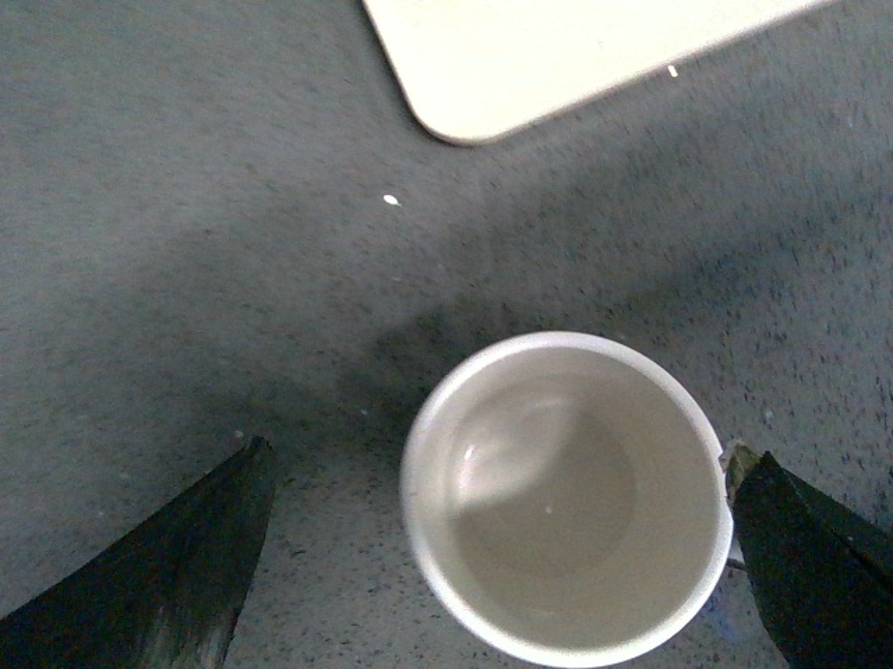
(1) The mug is the target. How far do I shift sideways and vertically to align? Roughly is fine.
Solution: 0.04 m to the right / 0.11 m down
(2) Given the gripper's current pointing direction, how far ahead of the fingertips is the mug? Roughly is fine.
Solution: 0.08 m
